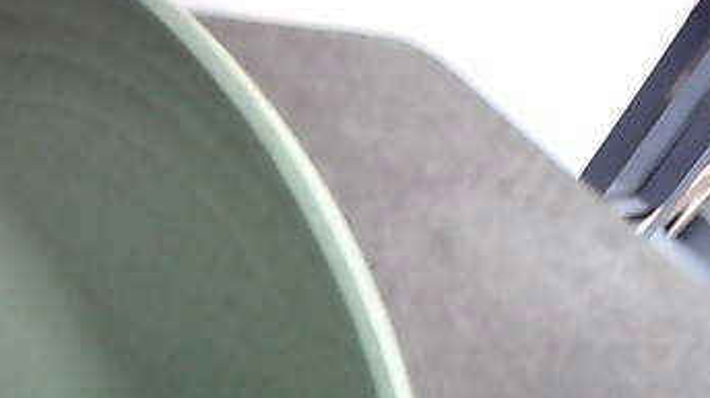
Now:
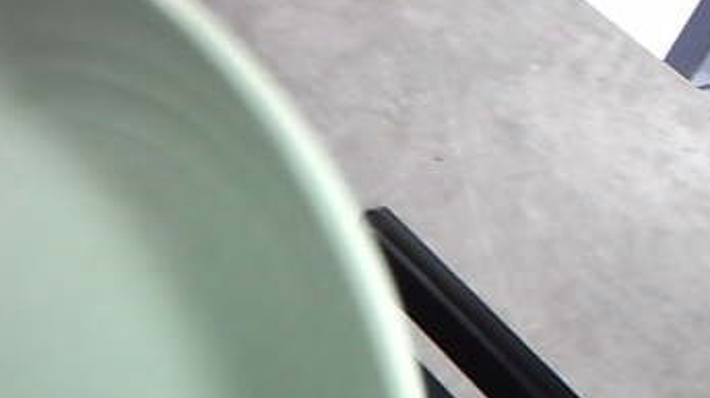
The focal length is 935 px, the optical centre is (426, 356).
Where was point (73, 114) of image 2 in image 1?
[80, 263]
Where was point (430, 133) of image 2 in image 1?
[367, 242]
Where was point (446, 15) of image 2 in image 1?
[385, 130]
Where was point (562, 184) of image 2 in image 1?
[490, 296]
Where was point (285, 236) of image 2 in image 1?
[272, 383]
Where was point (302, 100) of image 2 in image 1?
hidden
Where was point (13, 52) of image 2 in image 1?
[29, 206]
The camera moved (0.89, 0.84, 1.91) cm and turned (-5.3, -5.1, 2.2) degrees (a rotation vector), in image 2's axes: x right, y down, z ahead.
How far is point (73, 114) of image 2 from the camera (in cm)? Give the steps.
In image 1: (80, 263)
Lens distortion: small
With the camera's turn undone = (80, 263) rotated by (5.3, 5.1, -2.2) degrees = (163, 190)
Parallax in x = 163 - 73 = 90 px
Pixels from centre = 163 - 426 = -263 px
Depth = (focal length * move right - pixels from centre * move ahead) / parallax = (935 * 0.89 - (-263) * 1.91) / 90 = (832.15 - (-502.33)) / 90 = 1334.48 / 90 = 14.8 cm
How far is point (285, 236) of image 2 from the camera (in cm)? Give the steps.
In image 1: (272, 383)
Lens distortion: small
With the camera's turn undone = (272, 383) rotated by (5.3, 5.1, -2.2) degrees = (356, 301)
Parallax in x = 356 - 285 = 71 px
Pixels from centre = 356 - 426 = -70 px
Depth = (focal length * move right - pixels from centre * move ahead) / parallax = (935 * 0.89 - (-70) * 1.91) / 71 = (832.15 - (-133.7)) / 71 = 965.85 / 71 = 13.6 cm
